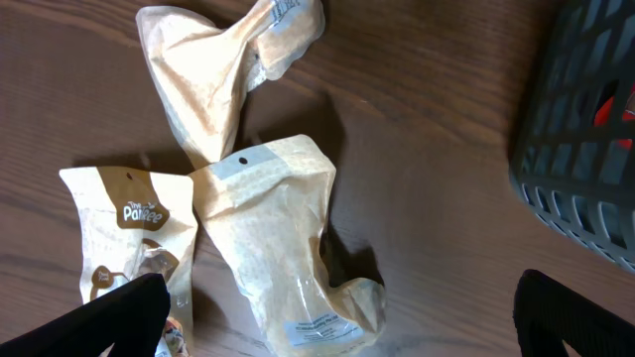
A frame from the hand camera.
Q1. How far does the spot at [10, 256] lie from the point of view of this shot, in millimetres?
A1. Somewhere near 339 millimetres.

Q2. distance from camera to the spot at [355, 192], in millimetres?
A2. The spot at [355, 192] sits about 311 millimetres away.

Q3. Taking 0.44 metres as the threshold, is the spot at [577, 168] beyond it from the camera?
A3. No

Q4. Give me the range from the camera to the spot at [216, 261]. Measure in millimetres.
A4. The spot at [216, 261] sits about 326 millimetres away.

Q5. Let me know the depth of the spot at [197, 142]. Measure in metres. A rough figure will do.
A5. Roughly 0.28 metres from the viewpoint.

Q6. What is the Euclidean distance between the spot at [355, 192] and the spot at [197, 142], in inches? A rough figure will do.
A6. Best guess: 6 inches.

